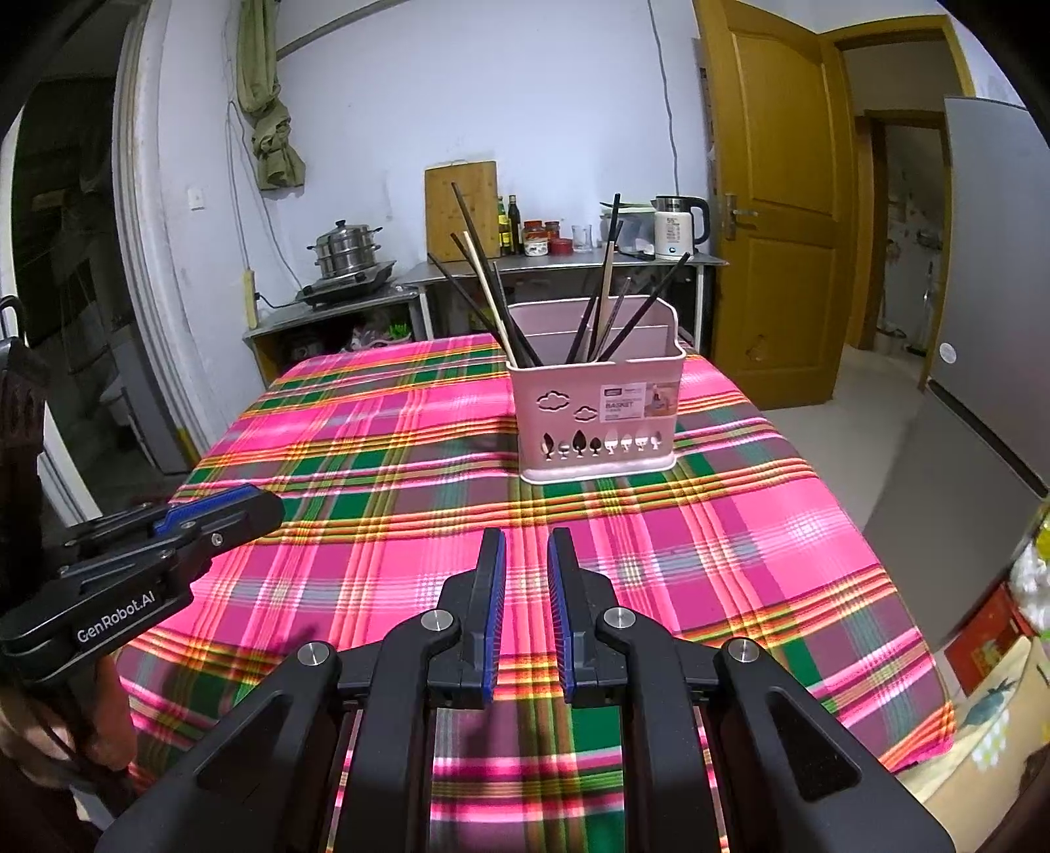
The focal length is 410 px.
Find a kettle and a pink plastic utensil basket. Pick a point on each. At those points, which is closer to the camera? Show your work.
Kettle: pixel (676, 229), depth: about 119.4 cm
Pink plastic utensil basket: pixel (599, 418), depth: about 33.3 cm
Depths: 33.3 < 119.4
Answer: pink plastic utensil basket
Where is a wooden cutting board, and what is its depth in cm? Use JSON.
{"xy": [476, 179], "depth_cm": 142.6}
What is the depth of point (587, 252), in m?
1.489
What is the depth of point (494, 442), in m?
0.424
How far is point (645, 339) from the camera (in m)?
0.342
